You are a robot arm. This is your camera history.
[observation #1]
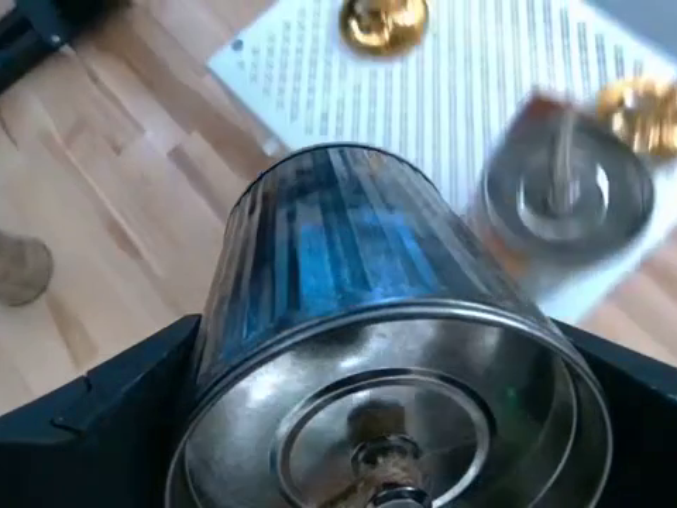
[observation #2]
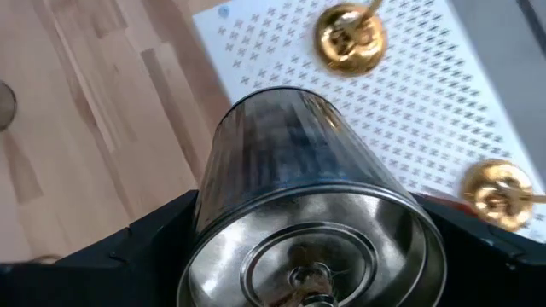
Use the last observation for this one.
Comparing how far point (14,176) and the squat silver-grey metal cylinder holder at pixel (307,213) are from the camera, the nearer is the squat silver-grey metal cylinder holder at pixel (307,213).
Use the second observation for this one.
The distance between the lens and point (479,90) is 10.2 in.
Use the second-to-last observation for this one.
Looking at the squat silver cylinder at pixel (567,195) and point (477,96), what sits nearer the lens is the squat silver cylinder at pixel (567,195).
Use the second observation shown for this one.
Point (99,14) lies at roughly 15.2 in from the camera.
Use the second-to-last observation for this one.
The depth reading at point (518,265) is 9.2 in.
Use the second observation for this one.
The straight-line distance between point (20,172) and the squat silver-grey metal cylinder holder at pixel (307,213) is 17.6 in.
